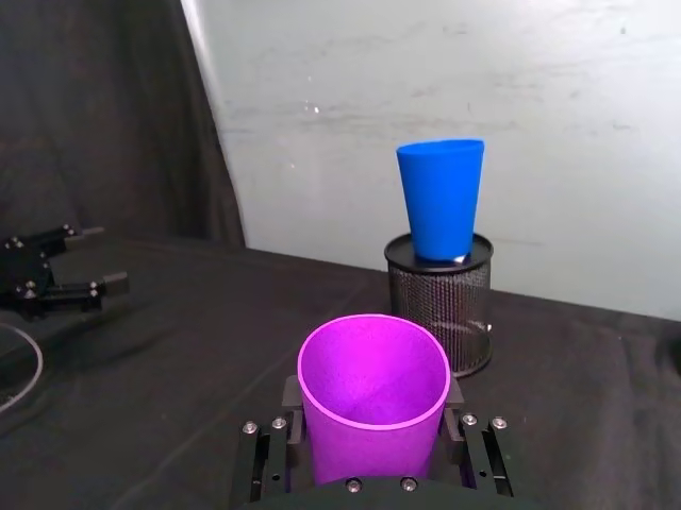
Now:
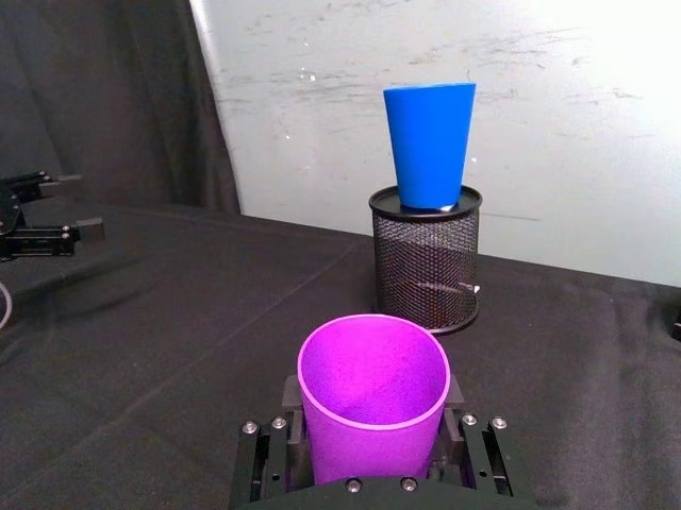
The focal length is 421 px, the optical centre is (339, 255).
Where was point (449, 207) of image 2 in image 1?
[462, 258]
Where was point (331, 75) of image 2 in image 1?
[334, 107]
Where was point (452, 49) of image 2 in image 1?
[452, 83]
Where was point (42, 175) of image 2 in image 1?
[66, 230]
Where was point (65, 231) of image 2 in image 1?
[93, 288]
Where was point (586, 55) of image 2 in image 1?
[583, 89]
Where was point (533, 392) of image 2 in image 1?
[551, 439]
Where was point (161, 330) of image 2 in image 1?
[185, 379]
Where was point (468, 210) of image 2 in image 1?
[481, 262]
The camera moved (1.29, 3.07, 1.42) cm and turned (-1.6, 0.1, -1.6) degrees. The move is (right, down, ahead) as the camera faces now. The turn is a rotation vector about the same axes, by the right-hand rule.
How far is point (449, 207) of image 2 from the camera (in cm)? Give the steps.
In image 1: (462, 258)
Lens distortion: small
With the camera's turn undone = (462, 258) rotated by (1.6, -0.1, 1.6) degrees = (461, 250)
Parallax in y = 250 − 207 = 43 px
Pixels from centre = 250 − 255 = -5 px
Depth = (focal length × move down − pixels from centre × move ahead) / parallax = (421 × 3.07 − (-5) × 1.42) / 43 = (1292.47 − (-7.1)) / 43 = 1299.57 / 43 = 30.2 cm
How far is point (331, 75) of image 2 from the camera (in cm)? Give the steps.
In image 1: (334, 107)
Lens distortion: small
With the camera's turn undone = (334, 107) rotated by (1.6, -0.1, 1.6) degrees = (338, 94)
Parallax in y = 94 − 75 = 19 px
Pixels from centre = 94 − 255 = -161 px
Depth = (focal length × move down − pixels from centre × move ahead) / parallax = (421 × 3.07 − (-161) × 1.42) / 19 = (1292.47 − (-228.62)) / 19 = 1521.09 / 19 = 80.1 cm
